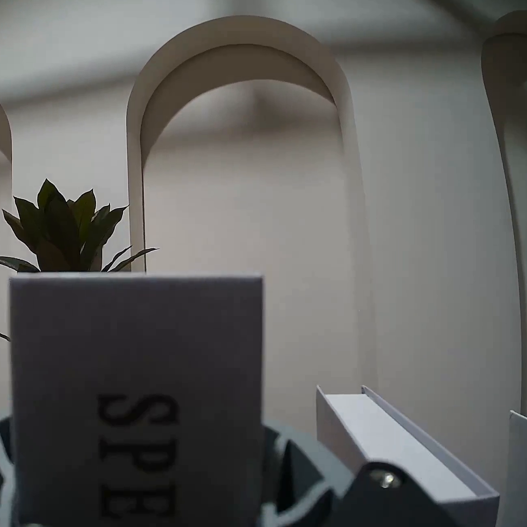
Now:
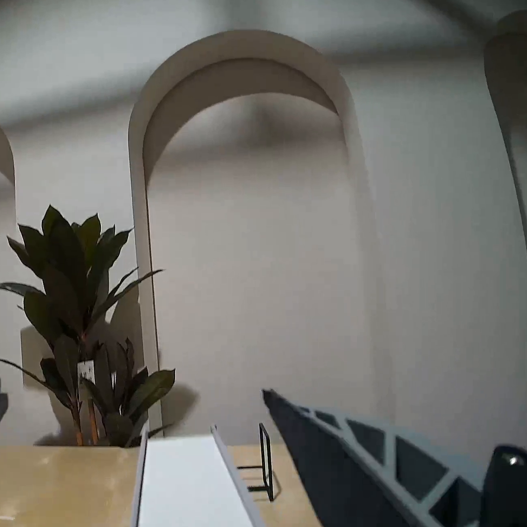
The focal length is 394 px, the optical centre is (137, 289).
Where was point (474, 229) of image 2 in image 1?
[463, 221]
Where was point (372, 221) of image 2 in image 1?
[363, 209]
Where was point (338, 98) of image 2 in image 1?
[336, 88]
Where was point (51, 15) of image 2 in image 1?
out of view
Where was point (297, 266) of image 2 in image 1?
[288, 252]
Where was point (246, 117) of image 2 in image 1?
[244, 102]
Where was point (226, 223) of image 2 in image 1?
[219, 207]
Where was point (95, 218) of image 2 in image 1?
[90, 194]
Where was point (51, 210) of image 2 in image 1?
[47, 184]
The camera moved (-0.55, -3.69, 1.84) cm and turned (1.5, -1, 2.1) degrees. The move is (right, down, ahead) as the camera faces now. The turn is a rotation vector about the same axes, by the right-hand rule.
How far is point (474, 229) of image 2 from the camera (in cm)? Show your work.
Same point in image 1: (463, 221)
Lens distortion: too large to triangulate
Depth ~ 110.5 cm
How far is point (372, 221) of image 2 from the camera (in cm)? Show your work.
Same point in image 1: (363, 209)
Lens distortion: too large to triangulate
Depth ~ 122.7 cm
